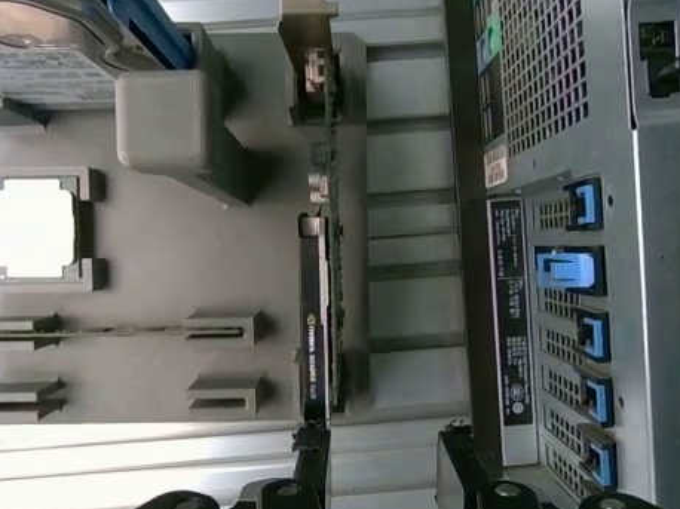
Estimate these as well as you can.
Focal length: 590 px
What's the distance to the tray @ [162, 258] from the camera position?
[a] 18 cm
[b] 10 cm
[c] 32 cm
[c] 32 cm
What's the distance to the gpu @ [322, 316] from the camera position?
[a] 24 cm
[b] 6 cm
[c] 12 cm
[a] 24 cm
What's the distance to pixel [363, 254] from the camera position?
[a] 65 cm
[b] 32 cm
[b] 32 cm
